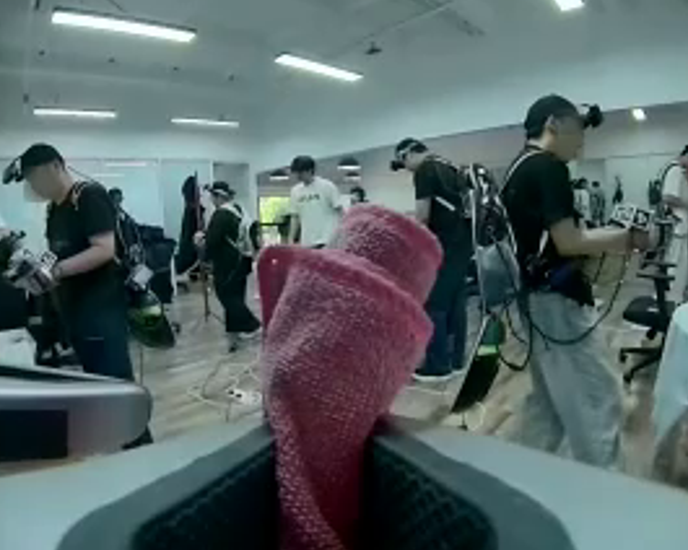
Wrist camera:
Estimate, in the real 3D scene, the distance from the surface at (302, 24) to the cloth at (320, 418). I need it in m.
Answer: 4.99 metres.
How far does the surface at (658, 123) lie from the point of view of this shot, in m?
Answer: 3.25 metres.
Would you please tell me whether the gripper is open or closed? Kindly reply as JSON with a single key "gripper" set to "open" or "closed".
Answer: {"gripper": "closed"}
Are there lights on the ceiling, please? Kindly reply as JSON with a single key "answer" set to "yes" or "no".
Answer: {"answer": "yes"}
0.17 metres: is the cloth at (320, 418) farther than that from the camera? (yes/no)
Answer: No.
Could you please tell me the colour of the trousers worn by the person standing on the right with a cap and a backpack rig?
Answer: The trousers are light grey.
